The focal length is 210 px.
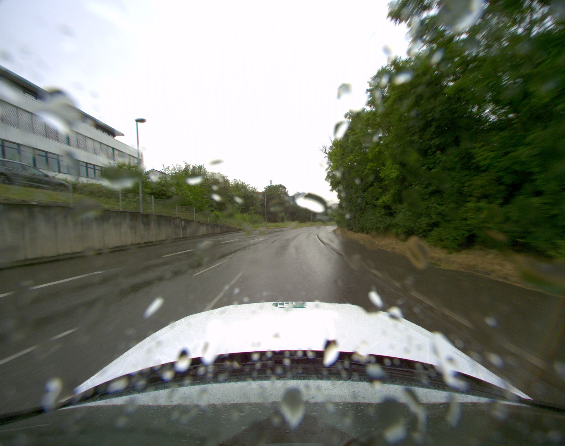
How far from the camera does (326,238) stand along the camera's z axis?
18.1 m

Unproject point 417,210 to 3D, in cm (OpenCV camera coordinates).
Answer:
(558, -46, 898)

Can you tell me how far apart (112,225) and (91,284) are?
311 cm

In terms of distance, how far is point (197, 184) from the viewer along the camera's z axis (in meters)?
26.5

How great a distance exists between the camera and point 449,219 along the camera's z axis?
792 centimetres

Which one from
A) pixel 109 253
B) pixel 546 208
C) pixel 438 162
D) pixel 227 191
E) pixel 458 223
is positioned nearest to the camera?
pixel 546 208

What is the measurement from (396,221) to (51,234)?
15.2 m

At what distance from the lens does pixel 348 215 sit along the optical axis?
69.3 ft

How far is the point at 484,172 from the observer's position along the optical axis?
6311 millimetres

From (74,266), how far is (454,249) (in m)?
15.6

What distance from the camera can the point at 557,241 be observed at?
4.10 m

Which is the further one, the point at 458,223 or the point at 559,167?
the point at 458,223

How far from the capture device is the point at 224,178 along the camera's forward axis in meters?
34.9

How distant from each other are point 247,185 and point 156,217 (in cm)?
4222

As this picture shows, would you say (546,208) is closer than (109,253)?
Yes

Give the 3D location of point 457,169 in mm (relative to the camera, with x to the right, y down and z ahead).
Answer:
(5838, -1765, 7202)

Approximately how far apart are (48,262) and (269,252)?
28.8ft

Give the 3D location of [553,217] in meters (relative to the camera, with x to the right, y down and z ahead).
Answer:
(5.60, -0.08, 4.43)

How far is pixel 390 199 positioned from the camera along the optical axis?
451 inches

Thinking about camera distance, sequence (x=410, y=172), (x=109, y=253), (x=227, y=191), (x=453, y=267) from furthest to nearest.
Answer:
(x=227, y=191) → (x=109, y=253) → (x=410, y=172) → (x=453, y=267)

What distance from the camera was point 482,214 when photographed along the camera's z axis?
5339mm

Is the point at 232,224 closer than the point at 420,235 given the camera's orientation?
No

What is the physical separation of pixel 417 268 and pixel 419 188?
11.9ft
